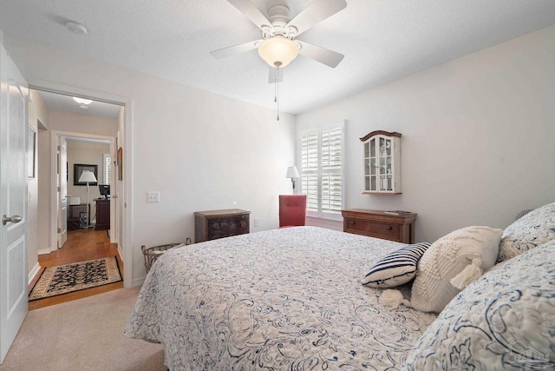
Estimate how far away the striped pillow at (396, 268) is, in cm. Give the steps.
Endpoints: (362, 278), (430, 245)
Actual size ≈ 33.0 cm
Size in the image = sqrt((430 - 362)^2 + (278 - 245)^2) = 76 px
Focal length ≈ 240 px
Distance from the camera = focal length * actual size / size in the image = 240 * 33.0 / 76 = 104.2 cm
